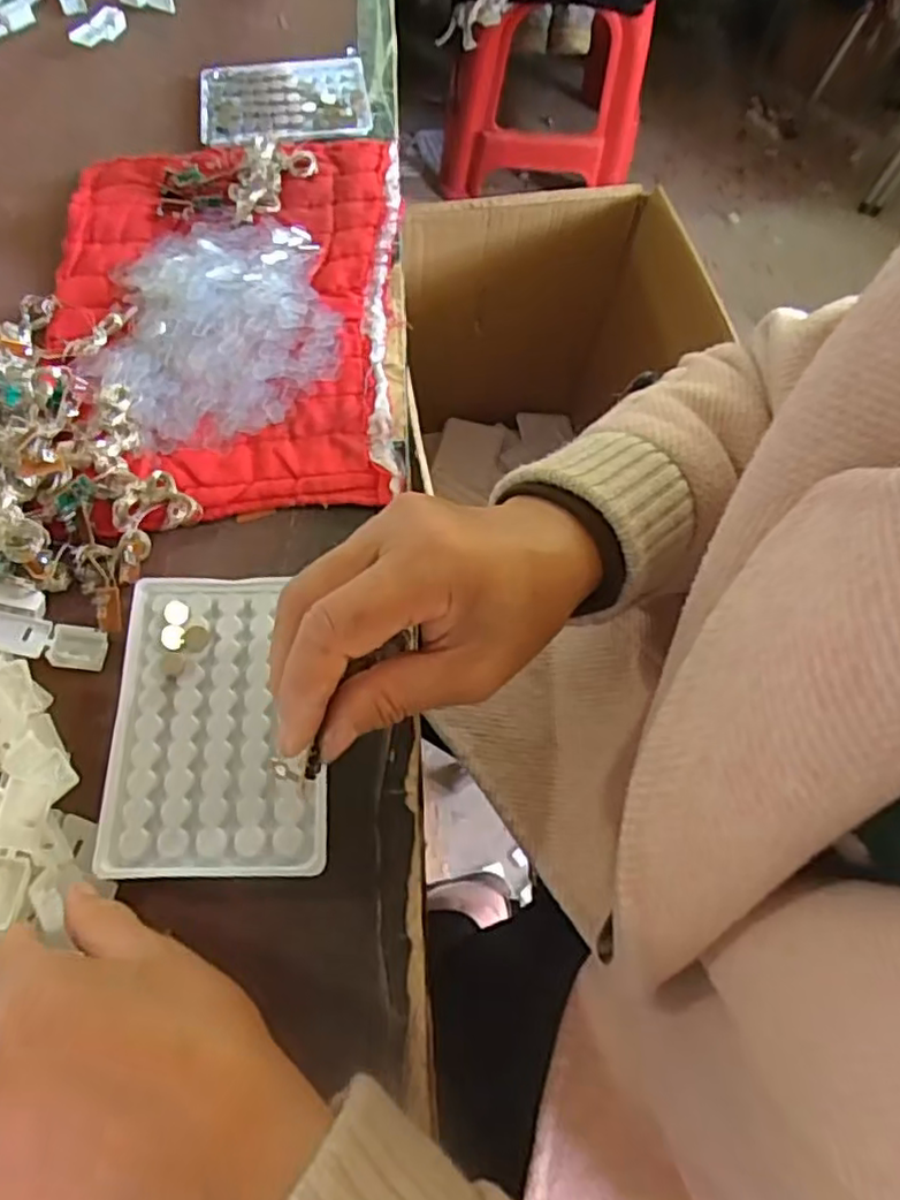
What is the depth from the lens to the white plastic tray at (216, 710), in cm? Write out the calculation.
Opposite edges: (210, 579), (210, 879)
Real size across the line of sight ≈ 13.5 cm
Size in pixels = 879 − 579 = 300 px
Focal length ≈ 730 px
Depth = focal length × real size / size in pixels = 730 × 13.5 / 300 = 32.9 cm
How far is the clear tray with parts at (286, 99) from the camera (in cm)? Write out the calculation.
Opposite edges: (199, 106), (369, 96)
Real size across the line of sight ≈ 13.5 cm
Size in pixels = √((369 − 199)² + (106 − 96)²) = 170 px
Depth = focal length × real size / size in pixels = 730 × 13.5 / 170 = 58.0 cm
